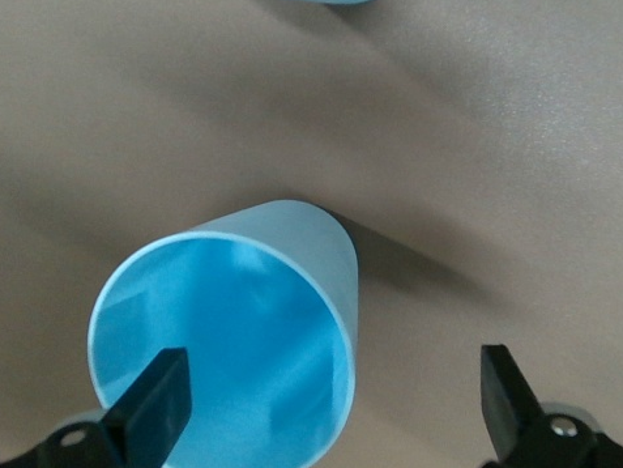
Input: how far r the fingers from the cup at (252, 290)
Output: About 0.069 metres.
